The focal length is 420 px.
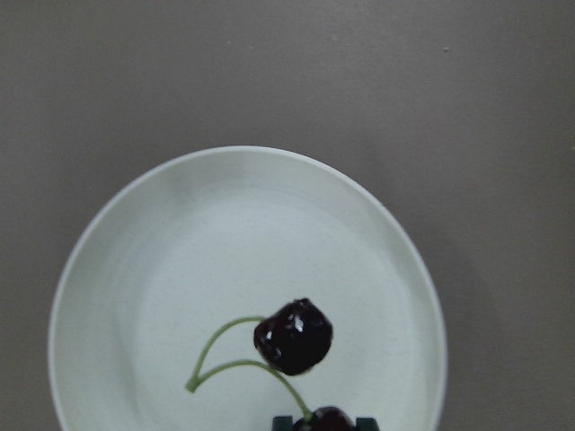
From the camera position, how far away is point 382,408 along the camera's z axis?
0.216 metres

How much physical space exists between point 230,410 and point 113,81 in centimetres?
21.2

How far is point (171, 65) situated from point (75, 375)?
0.189 m

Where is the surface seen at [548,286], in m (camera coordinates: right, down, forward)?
(0.140, 0.039, 0.223)

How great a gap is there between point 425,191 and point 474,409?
118 millimetres

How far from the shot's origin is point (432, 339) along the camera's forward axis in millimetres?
209

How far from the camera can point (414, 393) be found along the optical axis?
0.692ft

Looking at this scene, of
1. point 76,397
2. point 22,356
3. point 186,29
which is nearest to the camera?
point 76,397

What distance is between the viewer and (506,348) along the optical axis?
0.220 meters

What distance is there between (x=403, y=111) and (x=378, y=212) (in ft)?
0.225

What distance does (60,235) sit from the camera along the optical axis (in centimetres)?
25.2

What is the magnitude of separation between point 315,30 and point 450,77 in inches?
3.43

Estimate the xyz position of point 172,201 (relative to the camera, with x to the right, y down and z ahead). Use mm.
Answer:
(-66, -7, 235)

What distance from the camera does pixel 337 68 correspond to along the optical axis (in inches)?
9.99

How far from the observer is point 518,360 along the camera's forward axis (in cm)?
21.8

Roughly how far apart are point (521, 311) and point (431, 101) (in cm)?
12.7

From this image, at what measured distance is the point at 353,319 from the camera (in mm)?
224

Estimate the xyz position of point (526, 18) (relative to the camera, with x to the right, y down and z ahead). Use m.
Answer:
(0.143, -0.118, 0.248)

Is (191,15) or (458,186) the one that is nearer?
(458,186)

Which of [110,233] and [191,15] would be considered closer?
[110,233]

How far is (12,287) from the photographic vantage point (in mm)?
249

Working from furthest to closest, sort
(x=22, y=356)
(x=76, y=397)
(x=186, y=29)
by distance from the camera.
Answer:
(x=186, y=29), (x=22, y=356), (x=76, y=397)

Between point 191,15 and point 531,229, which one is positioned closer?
point 531,229
